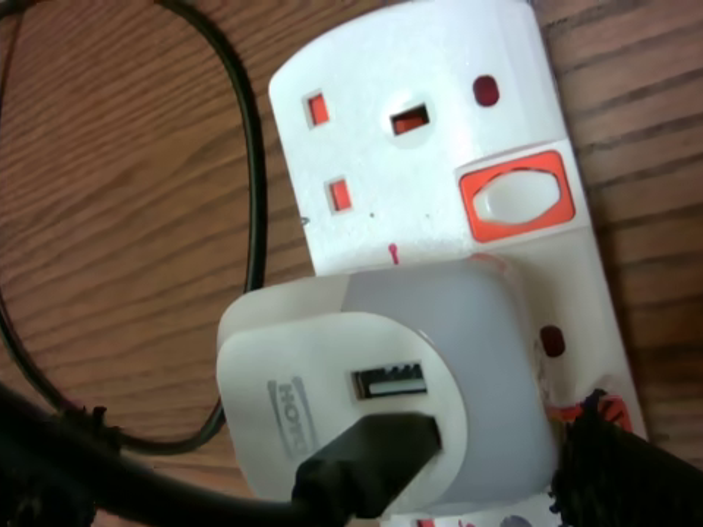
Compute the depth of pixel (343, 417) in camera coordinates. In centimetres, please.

8.6

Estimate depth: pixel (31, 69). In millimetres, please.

207

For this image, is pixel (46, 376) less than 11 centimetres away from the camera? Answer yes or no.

no

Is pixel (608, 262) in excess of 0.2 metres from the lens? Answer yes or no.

no

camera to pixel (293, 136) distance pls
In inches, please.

4.8

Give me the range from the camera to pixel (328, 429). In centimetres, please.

8.8

